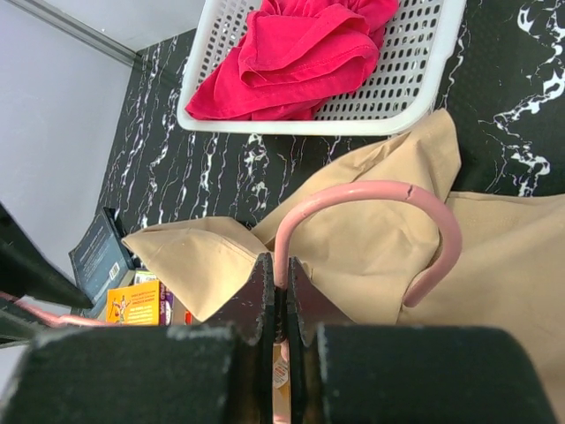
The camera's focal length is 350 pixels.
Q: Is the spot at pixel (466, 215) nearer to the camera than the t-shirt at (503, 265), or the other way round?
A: t-shirt at (503, 265)
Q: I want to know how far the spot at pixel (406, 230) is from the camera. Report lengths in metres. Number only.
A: 0.327
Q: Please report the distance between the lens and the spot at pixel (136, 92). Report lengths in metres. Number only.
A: 0.813
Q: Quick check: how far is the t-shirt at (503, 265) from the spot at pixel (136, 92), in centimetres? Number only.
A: 82.8
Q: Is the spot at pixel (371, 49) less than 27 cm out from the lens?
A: no
